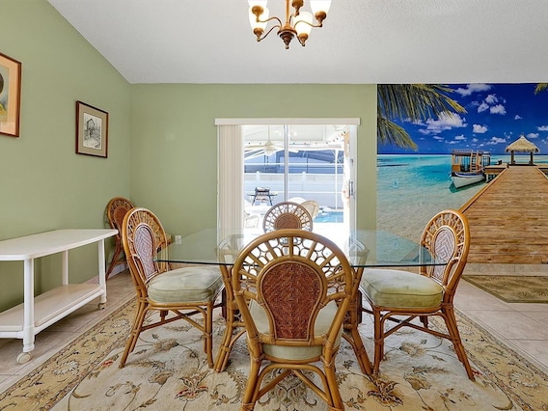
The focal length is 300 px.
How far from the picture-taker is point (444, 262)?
162 centimetres

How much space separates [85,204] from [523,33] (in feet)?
15.1

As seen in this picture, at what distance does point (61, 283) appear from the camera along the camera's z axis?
8.81ft

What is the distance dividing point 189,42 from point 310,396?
3198 mm

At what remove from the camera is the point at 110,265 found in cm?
347

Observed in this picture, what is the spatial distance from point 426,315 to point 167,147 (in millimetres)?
3613

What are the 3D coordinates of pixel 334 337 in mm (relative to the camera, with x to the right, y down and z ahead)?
(247, 536, 1197)

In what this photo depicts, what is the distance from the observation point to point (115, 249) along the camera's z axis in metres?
3.58

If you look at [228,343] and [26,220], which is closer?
[228,343]

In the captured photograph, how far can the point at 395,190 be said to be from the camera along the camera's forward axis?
13.2 ft

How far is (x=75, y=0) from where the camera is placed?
8.16 ft

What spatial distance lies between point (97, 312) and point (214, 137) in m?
2.46

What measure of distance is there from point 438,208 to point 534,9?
2336 mm

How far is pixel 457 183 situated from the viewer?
4.03 metres

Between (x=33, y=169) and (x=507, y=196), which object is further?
(x=507, y=196)

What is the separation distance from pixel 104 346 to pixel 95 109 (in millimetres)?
2440

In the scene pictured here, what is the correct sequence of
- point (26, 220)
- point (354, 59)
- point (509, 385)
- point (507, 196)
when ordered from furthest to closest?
point (507, 196)
point (354, 59)
point (26, 220)
point (509, 385)

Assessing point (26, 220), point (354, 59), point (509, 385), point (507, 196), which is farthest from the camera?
point (507, 196)

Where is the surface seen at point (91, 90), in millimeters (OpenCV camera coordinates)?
(-1925, -1217, 3160)

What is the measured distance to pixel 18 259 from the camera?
1697 mm

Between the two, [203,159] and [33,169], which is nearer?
[33,169]

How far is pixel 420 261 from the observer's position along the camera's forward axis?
5.21 feet

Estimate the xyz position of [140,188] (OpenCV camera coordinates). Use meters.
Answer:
(-1.81, -0.23, 4.06)
